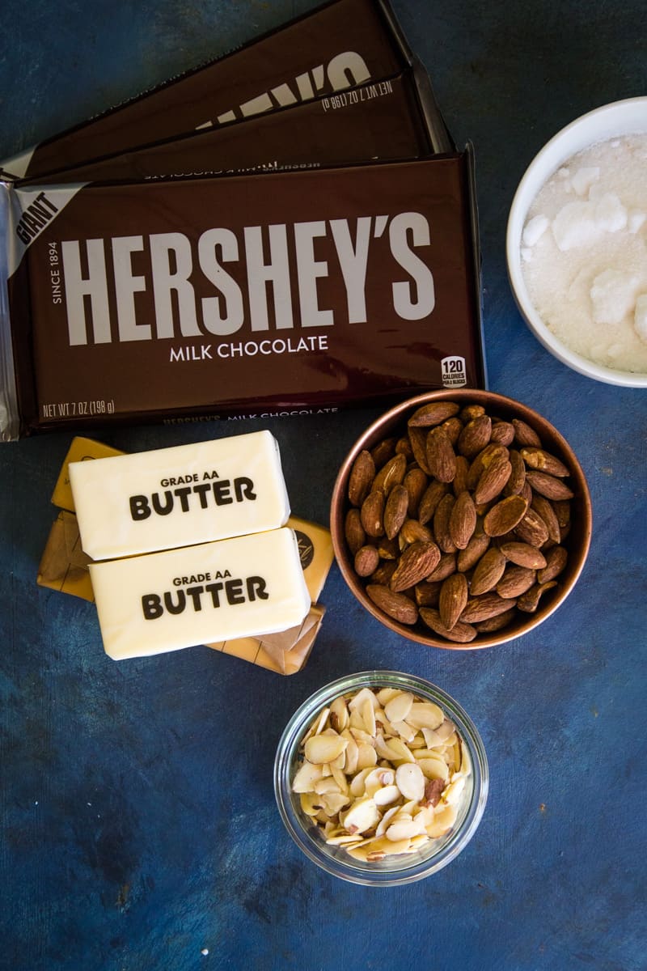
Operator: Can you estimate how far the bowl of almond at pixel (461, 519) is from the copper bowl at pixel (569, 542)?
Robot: 46 mm.
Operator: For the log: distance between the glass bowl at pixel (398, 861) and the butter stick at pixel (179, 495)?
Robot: 173 mm.
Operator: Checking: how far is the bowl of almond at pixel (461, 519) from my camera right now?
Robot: 409 mm.
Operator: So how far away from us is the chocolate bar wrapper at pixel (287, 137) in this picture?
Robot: 445 mm.
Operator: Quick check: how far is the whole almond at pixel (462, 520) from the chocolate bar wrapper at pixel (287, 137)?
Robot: 173 mm.
